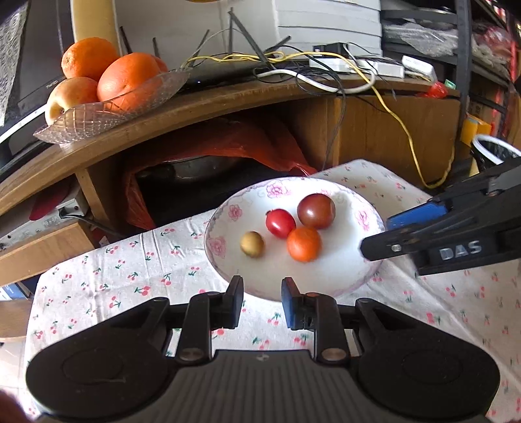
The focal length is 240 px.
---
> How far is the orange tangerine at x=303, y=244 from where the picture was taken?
22.9 cm.
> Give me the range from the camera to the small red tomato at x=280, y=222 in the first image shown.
25.8 cm.
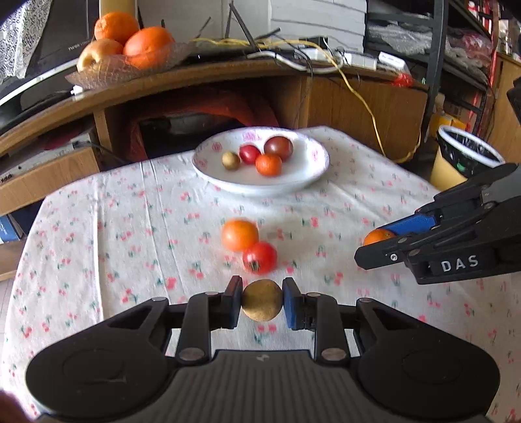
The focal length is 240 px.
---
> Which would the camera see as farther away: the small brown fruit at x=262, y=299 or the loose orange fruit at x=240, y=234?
The loose orange fruit.
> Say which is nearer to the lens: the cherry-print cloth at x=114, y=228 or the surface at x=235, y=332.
The surface at x=235, y=332.
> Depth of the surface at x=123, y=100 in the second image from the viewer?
31.7 cm.
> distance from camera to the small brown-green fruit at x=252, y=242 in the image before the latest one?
24.7 cm.
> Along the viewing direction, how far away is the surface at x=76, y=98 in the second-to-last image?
19.5 cm.
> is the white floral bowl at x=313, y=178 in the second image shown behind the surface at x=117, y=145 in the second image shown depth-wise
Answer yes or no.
No.
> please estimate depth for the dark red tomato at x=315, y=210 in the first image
25.4 cm.
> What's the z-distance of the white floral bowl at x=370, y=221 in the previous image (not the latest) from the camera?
24.4 cm.
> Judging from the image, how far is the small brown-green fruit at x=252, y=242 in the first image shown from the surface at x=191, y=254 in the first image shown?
7.3 cm.
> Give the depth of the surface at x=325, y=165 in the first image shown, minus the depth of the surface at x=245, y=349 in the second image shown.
31.4 cm.
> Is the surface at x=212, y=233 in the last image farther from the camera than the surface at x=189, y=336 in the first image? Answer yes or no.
Yes.
